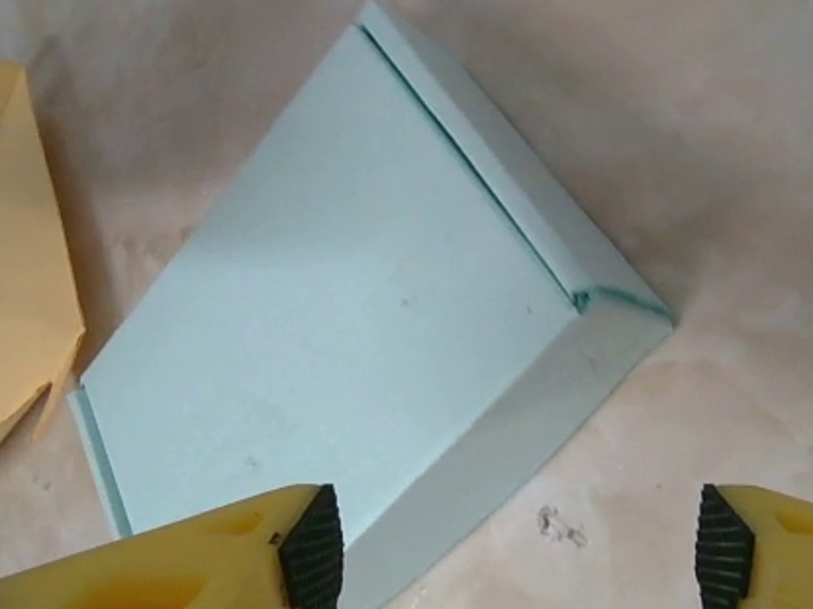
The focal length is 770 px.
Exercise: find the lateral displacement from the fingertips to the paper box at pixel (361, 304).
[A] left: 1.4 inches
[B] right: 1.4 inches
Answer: A
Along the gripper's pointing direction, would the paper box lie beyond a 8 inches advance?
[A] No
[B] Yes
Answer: A
